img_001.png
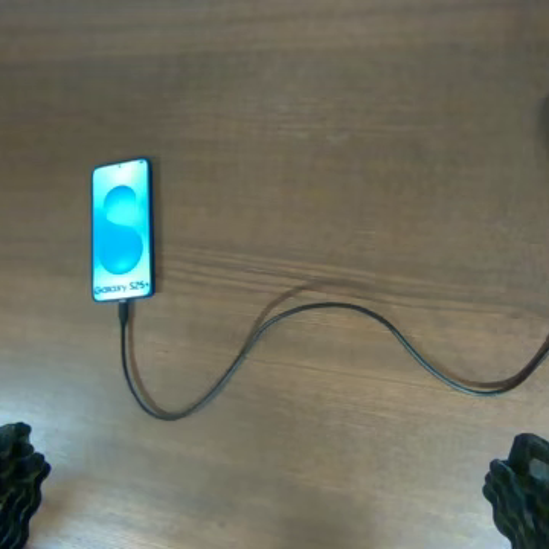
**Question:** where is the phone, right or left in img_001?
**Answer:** Left.

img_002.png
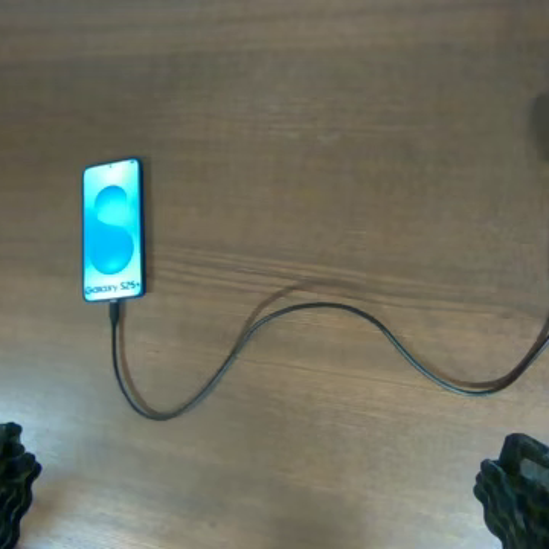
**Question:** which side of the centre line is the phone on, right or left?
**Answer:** Left.

